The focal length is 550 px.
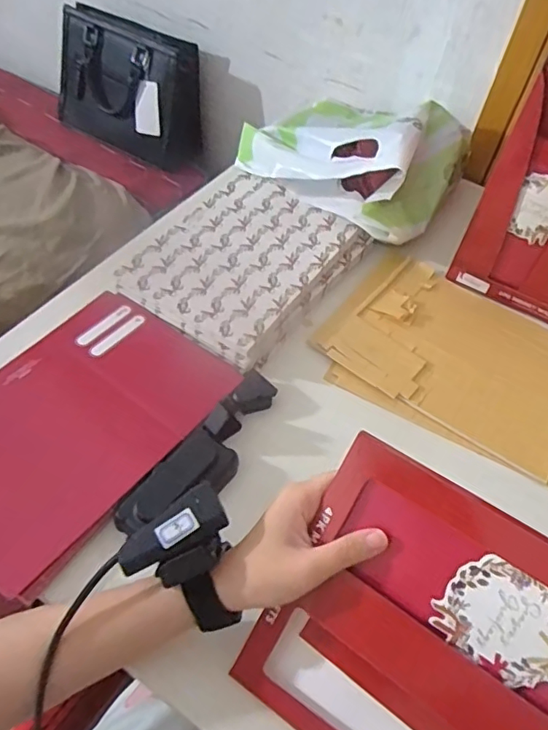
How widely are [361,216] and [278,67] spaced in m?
0.443

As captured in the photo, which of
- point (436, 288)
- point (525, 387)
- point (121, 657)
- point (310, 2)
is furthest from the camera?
point (310, 2)

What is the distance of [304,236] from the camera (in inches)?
25.14

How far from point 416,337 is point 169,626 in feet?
1.230

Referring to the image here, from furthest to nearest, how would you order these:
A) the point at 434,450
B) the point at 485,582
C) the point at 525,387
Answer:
the point at 525,387, the point at 434,450, the point at 485,582

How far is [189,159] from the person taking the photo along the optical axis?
3.398 ft

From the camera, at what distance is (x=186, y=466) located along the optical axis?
0.459 metres

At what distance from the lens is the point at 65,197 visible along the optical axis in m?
0.864

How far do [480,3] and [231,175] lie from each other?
374 millimetres

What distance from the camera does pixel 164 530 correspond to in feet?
1.111

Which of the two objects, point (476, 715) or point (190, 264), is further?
point (190, 264)

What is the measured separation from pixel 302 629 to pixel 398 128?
0.520 metres

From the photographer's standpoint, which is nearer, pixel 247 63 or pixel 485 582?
pixel 485 582

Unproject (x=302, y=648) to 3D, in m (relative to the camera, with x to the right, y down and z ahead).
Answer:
(0.019, 0.189, 0.366)

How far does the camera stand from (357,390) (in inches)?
21.54

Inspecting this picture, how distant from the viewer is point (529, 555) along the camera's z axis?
31.2 centimetres

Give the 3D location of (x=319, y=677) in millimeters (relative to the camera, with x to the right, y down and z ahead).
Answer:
(30, 207, 365)

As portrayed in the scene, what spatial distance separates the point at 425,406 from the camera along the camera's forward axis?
53.7cm

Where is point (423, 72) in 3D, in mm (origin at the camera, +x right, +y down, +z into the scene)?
(209, -408, 765)

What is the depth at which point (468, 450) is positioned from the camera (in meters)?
0.513

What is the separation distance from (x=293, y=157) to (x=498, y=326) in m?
0.310

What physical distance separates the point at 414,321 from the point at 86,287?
1.163ft

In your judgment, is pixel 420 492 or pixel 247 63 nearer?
pixel 420 492
